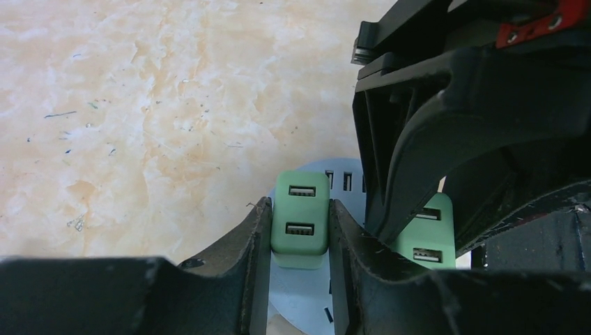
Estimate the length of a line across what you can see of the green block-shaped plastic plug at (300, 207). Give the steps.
Physical span ≈ 4.4 cm
Opposite edges: (297, 267), (303, 172)
Span in pixels = sqrt((303 - 297)^2 + (267 - 172)^2) = 95 px
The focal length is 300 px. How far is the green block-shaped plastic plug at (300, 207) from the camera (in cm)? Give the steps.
Distance = focal length * physical span / span in pixels = 300 * 4.4 / 95 = 13.9 cm
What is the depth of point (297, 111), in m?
0.250
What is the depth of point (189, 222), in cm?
20.8
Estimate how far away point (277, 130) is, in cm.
24.1
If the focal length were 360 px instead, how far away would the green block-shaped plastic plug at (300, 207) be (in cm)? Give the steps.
Distance = focal length * physical span / span in pixels = 360 * 4.4 / 95 = 16.7 cm
